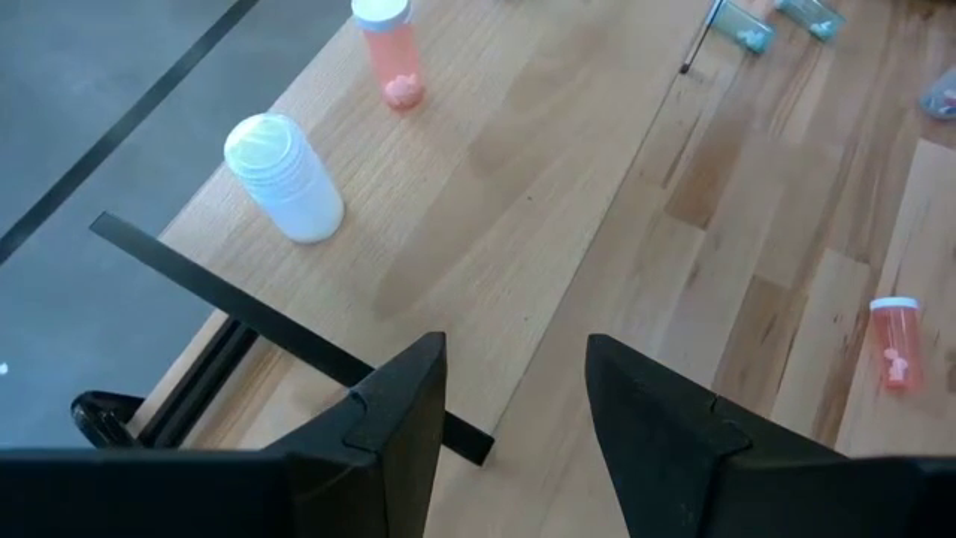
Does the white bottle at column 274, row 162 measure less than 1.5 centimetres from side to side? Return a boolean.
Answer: false
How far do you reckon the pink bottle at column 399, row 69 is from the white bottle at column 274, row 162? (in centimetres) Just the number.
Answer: 9.2
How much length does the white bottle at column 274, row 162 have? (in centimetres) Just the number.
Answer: 6.3
